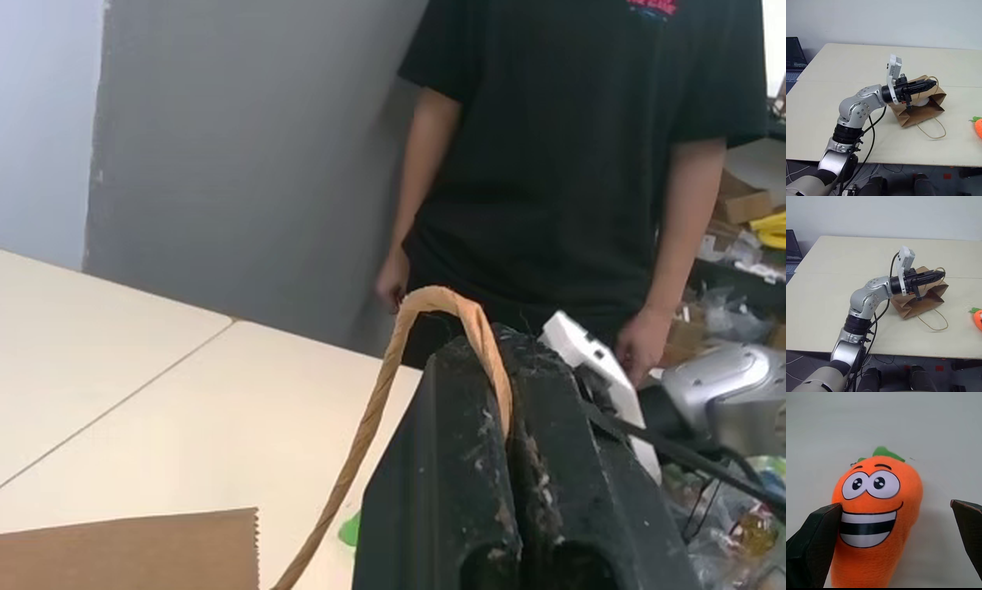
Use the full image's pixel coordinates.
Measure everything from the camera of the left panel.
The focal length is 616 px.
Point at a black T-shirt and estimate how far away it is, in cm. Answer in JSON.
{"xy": [578, 117], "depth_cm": 84.2}
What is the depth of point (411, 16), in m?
0.858
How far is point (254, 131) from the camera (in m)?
0.858
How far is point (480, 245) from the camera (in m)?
0.903
